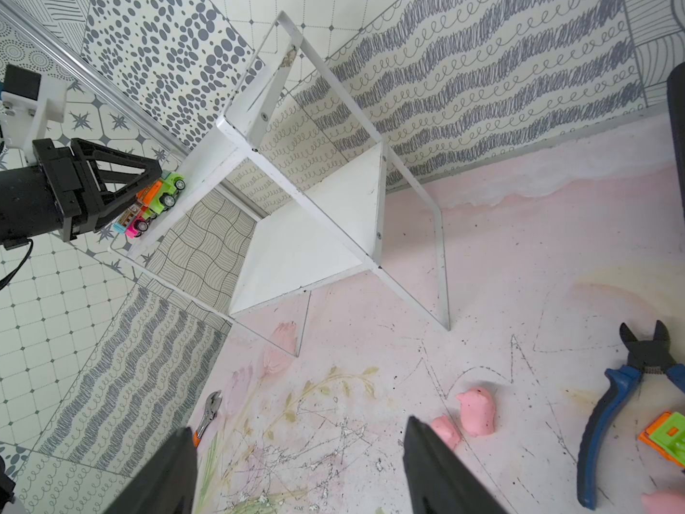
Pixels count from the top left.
Suppose this photo were printed on window glass so it reads correctly from indoors. Seen from indoors, is the pink pigs at 477,411 to the right or left of the blue-handled pliers at 644,358?

left

Taking max over x of the image's centre point and the pink pigs at 477,411, which would be picked, the centre or the object?

the object

If the blue-handled pliers at 644,358 were knocked straight sideways toward the farther of the photo's left and right edges, which edge would it head for, left or right?

left

